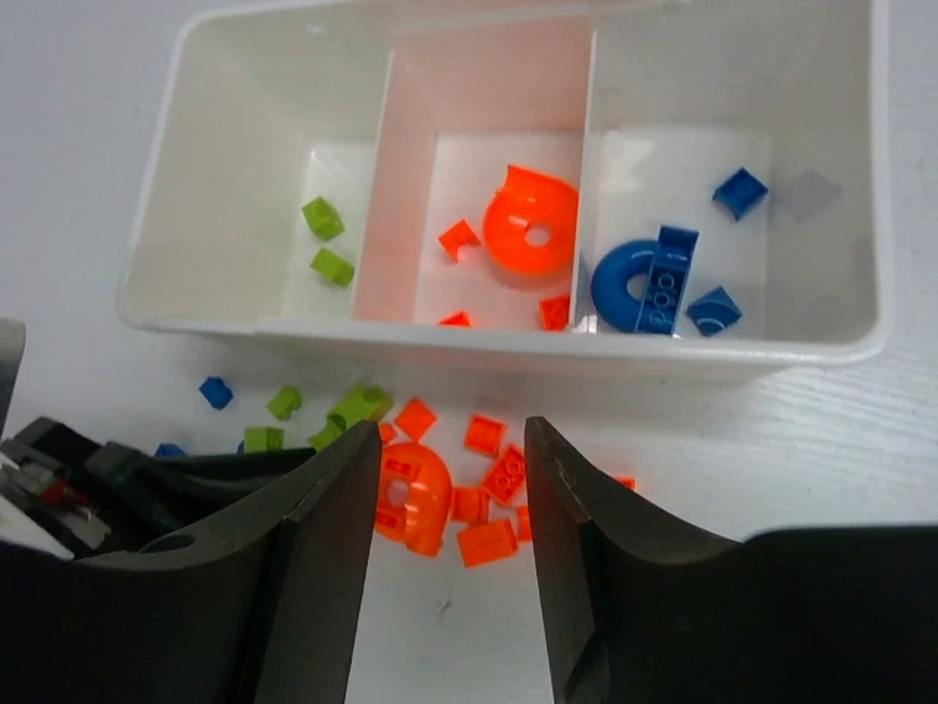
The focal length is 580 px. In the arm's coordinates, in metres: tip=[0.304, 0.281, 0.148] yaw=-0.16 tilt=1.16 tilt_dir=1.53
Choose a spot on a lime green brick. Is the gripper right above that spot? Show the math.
Lime green brick: at (287, 399)
Where the gripper would land: (534, 467)
Error right in the image ≈ -0.123 m
Error up in the image ≈ 0.037 m
Image right, in the arm's axes = (cos(yaw), sin(yaw)) = (cos(-0.16), sin(-0.16)) = (0.987, -0.159)
Image up, in the arm's axes = (-sin(yaw), cos(yaw)) = (0.159, 0.987)
Move = error right · image right + error up · image up = -0.123 · (0.987, -0.159) + 0.037 · (0.159, 0.987) = (-0.116, 0.056) m
Goal = tip + move = (0.304, 0.281) + (-0.116, 0.056) = (0.188, 0.337) m
Distance to move = √((-0.116)² + 0.056²) = 0.129 m
Lined up (within 0.02 m)? 0.129 ≥ 0.02, so no
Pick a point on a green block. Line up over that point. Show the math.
Green block: at (320, 213)
Where the gripper would land: (534, 467)
Error right in the image ≈ -0.105 m
Error up in the image ≈ 0.133 m
Image right, in the arm's axes = (cos(yaw), sin(yaw)) = (cos(-0.16), sin(-0.16)) = (0.987, -0.159)
Image up, in the arm's axes = (-sin(yaw), cos(yaw)) = (0.159, 0.987)
Move = error right · image right + error up · image up = -0.105 · (0.987, -0.159) + 0.133 · (0.159, 0.987) = (-0.082, 0.148) m
Goal = tip + move = (0.304, 0.281) + (-0.082, 0.148) = (0.222, 0.429) m
Distance to move = √((-0.082)² + 0.148²) = 0.169 m
Lined up to begin with (within 0.02 m)? 0.169 ≥ 0.02, so no
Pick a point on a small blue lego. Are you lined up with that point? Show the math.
Small blue lego: at (213, 387)
Where the gripper would land: (534, 467)
Error right in the image ≈ -0.169 m
Error up in the image ≈ 0.046 m
Image right, in the arm's axes = (cos(yaw), sin(yaw)) = (cos(-0.16), sin(-0.16)) = (0.987, -0.159)
Image up, in the arm's axes = (-sin(yaw), cos(yaw)) = (0.159, 0.987)
Move = error right · image right + error up · image up = -0.169 · (0.987, -0.159) + 0.046 · (0.159, 0.987) = (-0.159, 0.072) m
Goal = tip + move = (0.304, 0.281) + (-0.159, 0.072) = (0.145, 0.353) m
Distance to move = √((-0.159)² + 0.072²) = 0.175 m
Lined up (within 0.02 m)? 0.175 ≥ 0.02, so no
